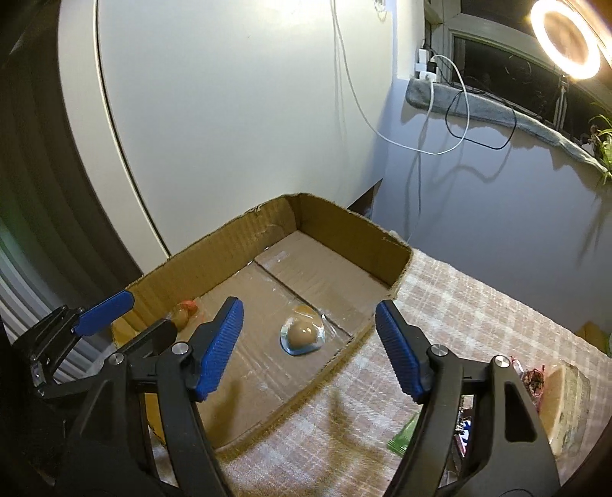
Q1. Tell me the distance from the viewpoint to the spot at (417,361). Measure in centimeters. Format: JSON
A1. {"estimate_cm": 6.6}

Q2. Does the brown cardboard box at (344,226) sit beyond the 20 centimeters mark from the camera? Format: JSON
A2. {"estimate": true}

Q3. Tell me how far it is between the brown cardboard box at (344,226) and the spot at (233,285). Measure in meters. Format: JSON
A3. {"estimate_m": 0.143}

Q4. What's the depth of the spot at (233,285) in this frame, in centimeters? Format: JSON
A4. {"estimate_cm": 26.0}

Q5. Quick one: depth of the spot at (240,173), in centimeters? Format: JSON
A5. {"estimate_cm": 29.3}

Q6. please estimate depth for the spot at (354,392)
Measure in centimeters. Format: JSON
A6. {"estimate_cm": 17.0}

